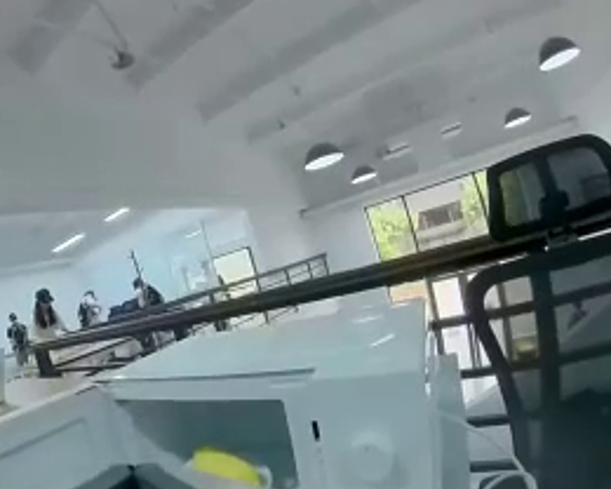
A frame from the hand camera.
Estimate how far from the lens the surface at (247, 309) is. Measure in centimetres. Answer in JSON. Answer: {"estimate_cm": 133.5}
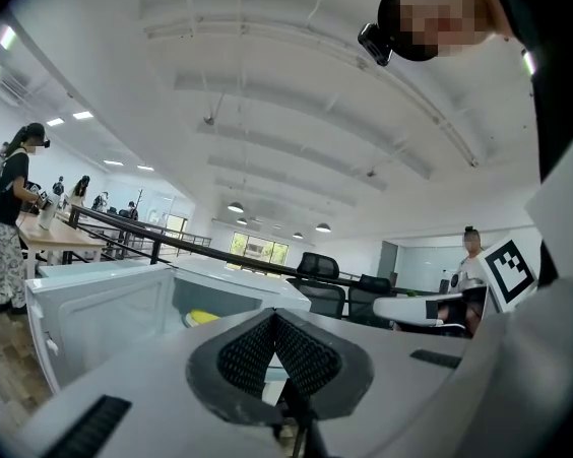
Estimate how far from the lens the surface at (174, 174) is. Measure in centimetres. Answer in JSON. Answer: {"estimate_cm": 310.1}
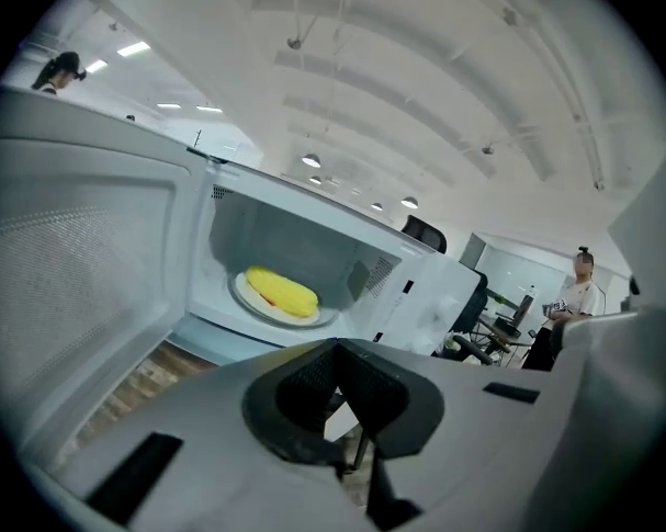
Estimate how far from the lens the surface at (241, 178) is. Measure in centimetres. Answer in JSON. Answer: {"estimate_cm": 17.0}
